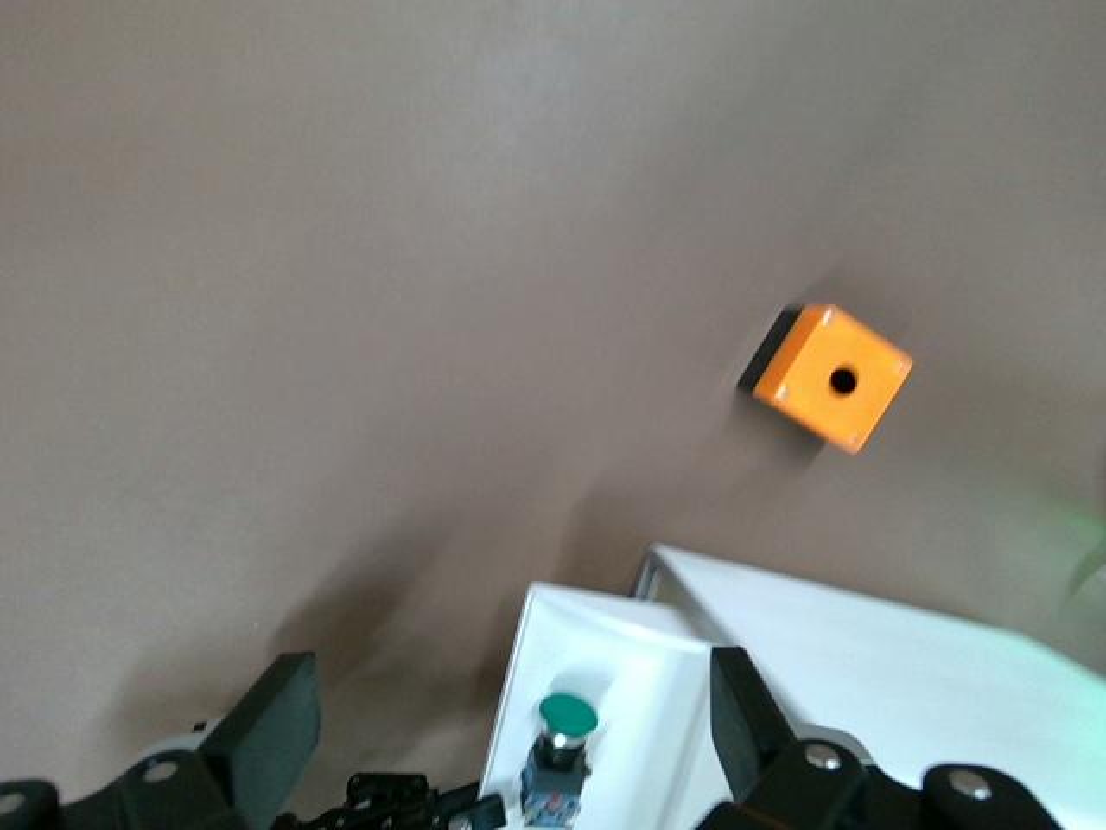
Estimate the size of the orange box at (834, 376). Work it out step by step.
Real size ~ 9.6 cm
Edge pixels: (769, 336), (885, 408)
Size in pixels = sqrt((885 - 769)**2 + (408 - 336)**2) = 137 px
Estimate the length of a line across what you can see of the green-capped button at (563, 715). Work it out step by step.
Real size ~ 3.4 cm
Edge pixels: (541, 715), (597, 715)
Size in pixels = 597 - 541 = 56 px
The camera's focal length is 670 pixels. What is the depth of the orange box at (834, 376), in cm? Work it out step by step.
Distance from the camera = focal length * real size / size in pixels = 670 * 9.6 / 137 = 46.9 cm
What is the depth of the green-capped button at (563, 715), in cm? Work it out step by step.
Distance from the camera = focal length * real size / size in pixels = 670 * 3.4 / 56 = 40.7 cm
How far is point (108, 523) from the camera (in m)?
0.46
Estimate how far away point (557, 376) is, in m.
0.48
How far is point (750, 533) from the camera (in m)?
0.53
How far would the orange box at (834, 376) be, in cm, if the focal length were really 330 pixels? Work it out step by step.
Distance from the camera = focal length * real size / size in pixels = 330 * 9.6 / 137 = 23.1 cm
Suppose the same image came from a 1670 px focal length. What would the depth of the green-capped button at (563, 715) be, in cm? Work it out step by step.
Distance from the camera = focal length * real size / size in pixels = 1670 * 3.4 / 56 = 101.4 cm
